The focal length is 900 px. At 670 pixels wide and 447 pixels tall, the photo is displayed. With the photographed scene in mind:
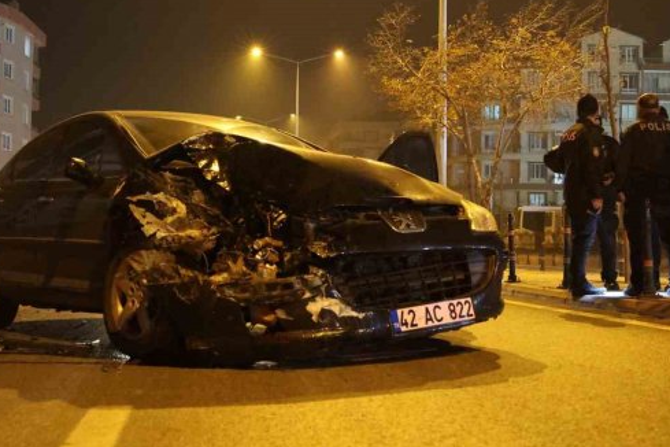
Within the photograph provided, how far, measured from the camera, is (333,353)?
531 centimetres

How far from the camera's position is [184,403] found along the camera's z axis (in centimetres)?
447

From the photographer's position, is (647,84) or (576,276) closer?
(576,276)

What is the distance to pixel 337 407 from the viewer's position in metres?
4.35

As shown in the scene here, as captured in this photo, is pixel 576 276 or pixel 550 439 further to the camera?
pixel 576 276

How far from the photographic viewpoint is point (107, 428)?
158 inches

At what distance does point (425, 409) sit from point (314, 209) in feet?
4.38

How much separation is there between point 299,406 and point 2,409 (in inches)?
57.5

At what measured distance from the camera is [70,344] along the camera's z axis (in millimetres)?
6551

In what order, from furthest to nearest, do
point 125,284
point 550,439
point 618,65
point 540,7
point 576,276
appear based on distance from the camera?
point 618,65
point 540,7
point 576,276
point 125,284
point 550,439

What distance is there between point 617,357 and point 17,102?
6832 centimetres

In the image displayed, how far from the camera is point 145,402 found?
14.8ft

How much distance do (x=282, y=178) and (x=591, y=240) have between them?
5.54 metres

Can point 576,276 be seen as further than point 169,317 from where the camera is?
Yes

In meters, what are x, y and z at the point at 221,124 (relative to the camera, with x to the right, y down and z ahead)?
(-0.86, -0.75, 6.80)

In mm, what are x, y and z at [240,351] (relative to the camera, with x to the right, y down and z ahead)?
(-522, 705, 4984)

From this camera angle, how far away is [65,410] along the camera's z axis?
4.35 m

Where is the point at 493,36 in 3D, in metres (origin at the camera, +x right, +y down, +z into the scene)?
(3.95, -4.66, 22.69)

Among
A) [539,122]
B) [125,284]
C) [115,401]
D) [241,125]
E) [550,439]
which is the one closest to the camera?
[550,439]

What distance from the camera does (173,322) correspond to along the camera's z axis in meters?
5.24

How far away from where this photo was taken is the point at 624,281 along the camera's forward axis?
13249 millimetres

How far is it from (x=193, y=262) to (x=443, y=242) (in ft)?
4.79

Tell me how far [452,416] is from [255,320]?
4.18 ft
